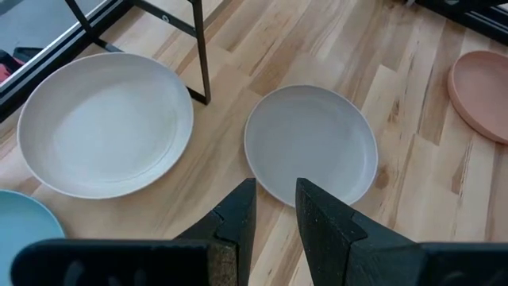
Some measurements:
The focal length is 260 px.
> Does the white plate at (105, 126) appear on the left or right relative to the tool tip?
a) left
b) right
a
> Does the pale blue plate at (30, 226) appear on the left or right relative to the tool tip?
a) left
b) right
a
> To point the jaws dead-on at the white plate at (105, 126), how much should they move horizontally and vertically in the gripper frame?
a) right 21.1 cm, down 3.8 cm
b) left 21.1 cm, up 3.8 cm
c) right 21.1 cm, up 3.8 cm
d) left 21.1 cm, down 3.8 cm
d
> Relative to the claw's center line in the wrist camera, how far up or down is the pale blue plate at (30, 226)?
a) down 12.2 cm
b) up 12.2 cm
a
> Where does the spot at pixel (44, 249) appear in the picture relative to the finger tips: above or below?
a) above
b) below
b
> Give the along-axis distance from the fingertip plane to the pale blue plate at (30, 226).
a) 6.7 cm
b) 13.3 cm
b
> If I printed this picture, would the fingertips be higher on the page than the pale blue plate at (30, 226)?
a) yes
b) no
a
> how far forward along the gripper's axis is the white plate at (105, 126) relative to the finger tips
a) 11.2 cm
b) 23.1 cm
b
